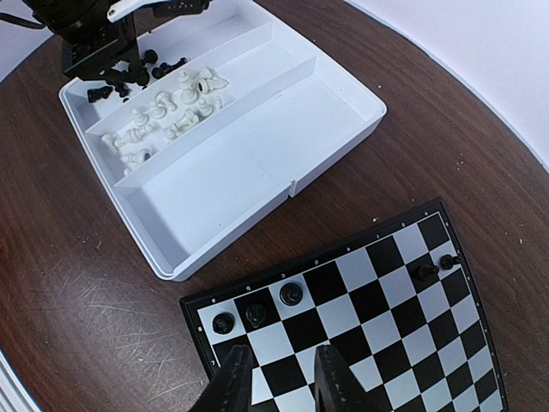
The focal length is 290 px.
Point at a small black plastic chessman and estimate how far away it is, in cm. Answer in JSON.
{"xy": [290, 292], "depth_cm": 23.7}
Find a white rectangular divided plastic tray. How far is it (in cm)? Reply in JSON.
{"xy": [296, 112], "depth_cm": 31.2}
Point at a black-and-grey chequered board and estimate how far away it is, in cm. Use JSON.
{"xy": [413, 338], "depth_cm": 23.3}
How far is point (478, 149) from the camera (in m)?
0.327
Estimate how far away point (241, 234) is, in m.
0.265
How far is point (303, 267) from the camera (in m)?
0.249
